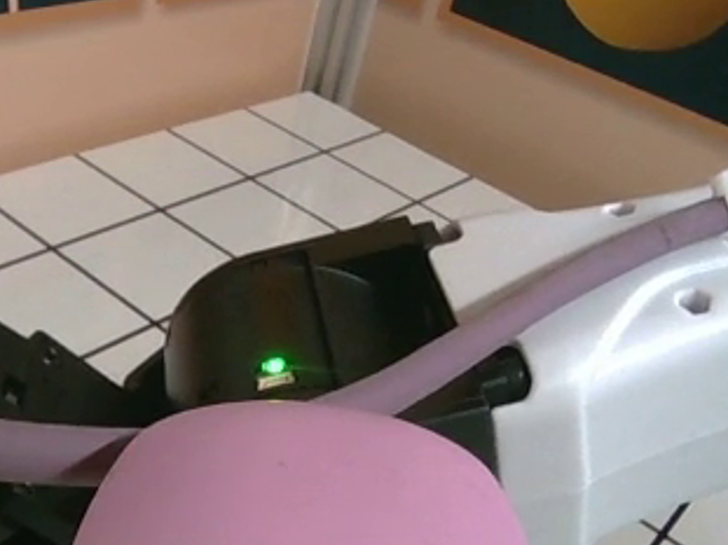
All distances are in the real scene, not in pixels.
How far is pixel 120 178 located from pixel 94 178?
2.0cm

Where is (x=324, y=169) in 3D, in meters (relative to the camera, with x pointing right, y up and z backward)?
(-0.035, 0.086, -0.799)

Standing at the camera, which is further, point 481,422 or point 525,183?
point 525,183

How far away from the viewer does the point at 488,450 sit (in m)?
0.166

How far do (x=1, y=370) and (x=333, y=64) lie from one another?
0.812 m

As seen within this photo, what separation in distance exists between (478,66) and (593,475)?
2.484 feet

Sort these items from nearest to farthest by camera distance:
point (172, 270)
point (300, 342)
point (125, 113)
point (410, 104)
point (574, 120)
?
point (300, 342) → point (172, 270) → point (125, 113) → point (574, 120) → point (410, 104)

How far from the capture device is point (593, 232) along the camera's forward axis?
0.649 feet

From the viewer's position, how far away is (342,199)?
761 millimetres

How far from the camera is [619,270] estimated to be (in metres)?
0.181

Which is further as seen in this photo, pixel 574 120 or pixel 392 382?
pixel 574 120

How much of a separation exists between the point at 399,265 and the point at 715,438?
7.2 cm

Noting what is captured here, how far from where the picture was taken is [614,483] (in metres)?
0.183

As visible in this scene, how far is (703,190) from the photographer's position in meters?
0.199

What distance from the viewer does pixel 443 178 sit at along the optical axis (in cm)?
84.4

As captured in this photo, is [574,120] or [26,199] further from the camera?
[574,120]

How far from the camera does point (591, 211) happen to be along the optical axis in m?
0.205

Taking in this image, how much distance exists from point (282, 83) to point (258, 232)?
30.1 centimetres

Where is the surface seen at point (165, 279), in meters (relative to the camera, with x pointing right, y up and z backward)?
(-0.131, -0.005, -0.604)

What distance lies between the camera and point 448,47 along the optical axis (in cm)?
90.9

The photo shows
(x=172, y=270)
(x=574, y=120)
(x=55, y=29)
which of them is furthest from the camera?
(x=574, y=120)

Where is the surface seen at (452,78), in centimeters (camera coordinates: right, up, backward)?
(8.2, 18.2, -91.5)

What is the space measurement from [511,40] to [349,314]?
0.725 metres
